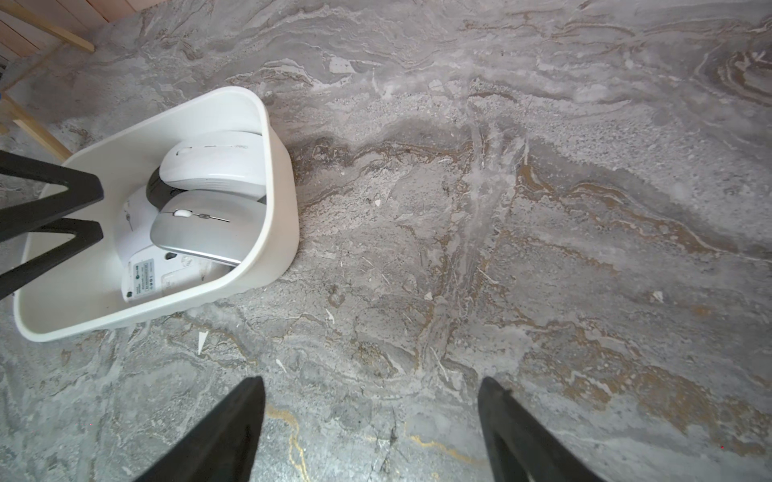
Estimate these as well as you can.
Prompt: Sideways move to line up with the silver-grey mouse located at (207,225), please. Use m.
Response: About 0.132 m to the left.

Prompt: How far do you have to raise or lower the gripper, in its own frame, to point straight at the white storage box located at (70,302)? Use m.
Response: It's 0.076 m down.

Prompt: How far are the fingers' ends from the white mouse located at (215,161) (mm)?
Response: Approximately 229 mm.

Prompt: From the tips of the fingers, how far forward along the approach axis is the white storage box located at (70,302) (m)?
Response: 0.136 m along the approach axis.

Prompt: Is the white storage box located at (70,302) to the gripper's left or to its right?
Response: I'd say left.

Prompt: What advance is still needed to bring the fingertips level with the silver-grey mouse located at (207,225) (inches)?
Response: 5.3 in.

